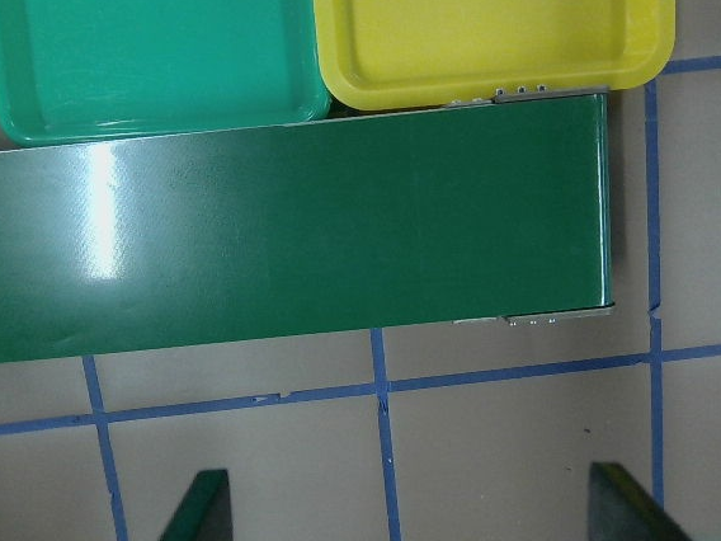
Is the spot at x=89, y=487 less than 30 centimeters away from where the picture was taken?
No.
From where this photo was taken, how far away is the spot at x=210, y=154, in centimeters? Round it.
41 centimeters.
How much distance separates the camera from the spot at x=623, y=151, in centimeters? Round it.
48 centimeters.
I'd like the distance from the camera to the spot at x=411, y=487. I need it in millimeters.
532 millimeters.
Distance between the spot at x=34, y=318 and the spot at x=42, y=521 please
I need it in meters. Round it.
0.23 meters.
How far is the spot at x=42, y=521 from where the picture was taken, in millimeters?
534 millimeters.
